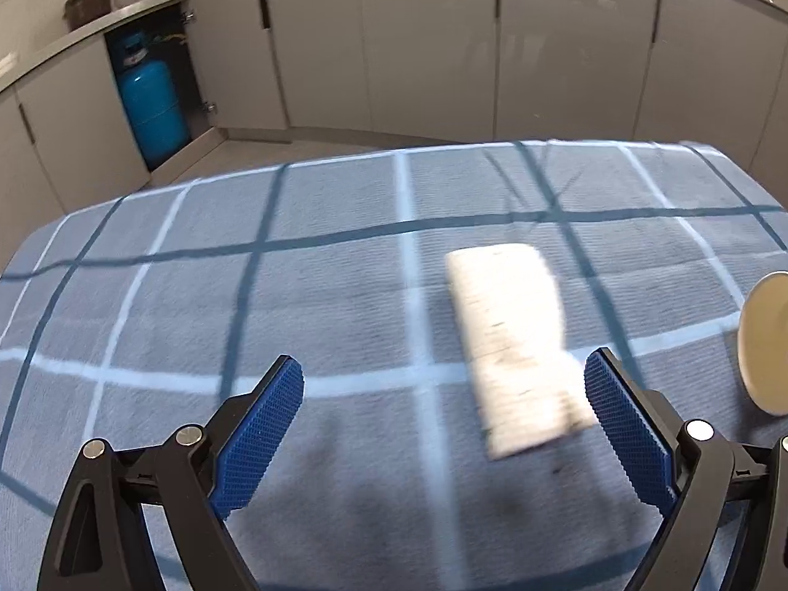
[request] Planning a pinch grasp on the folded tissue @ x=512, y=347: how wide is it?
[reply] 1.8 in
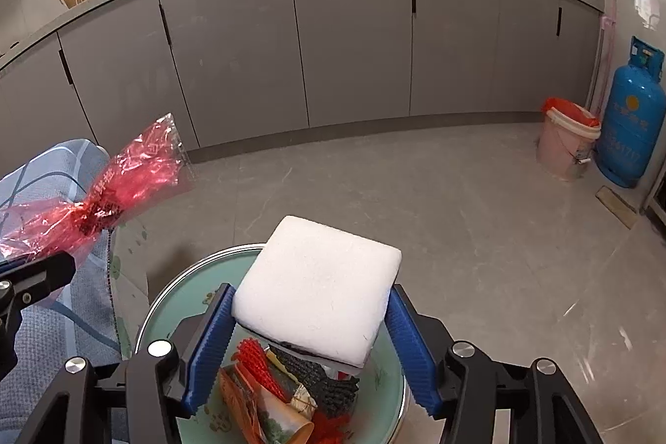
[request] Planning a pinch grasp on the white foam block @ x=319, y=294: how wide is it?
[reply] 2.2 in
